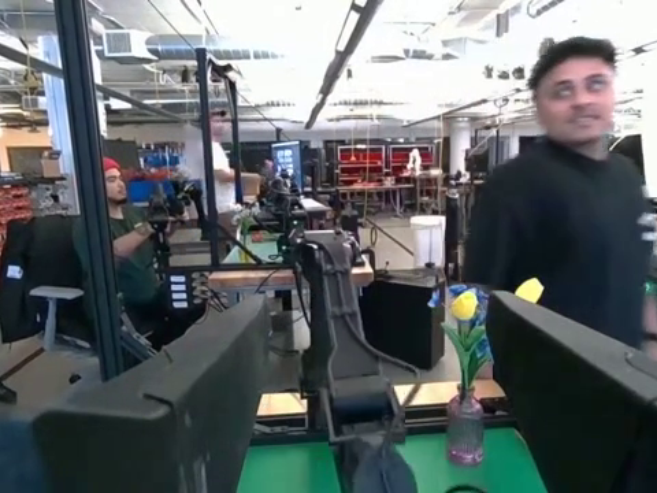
Report the depth value at the spot at column 534, row 367.
[a] 17 cm
[b] 9 cm
[c] 24 cm
[d] 12 cm
=> b
Judging by depth only, is the spot at column 66, row 348 nearer to the viewer than the spot at column 318, row 137?
[a] Yes
[b] No
=> a
How do the spot at column 557, row 211 and the spot at column 252, row 133 compare, which is closer to the camera?
[a] the spot at column 252, row 133
[b] the spot at column 557, row 211
=> b
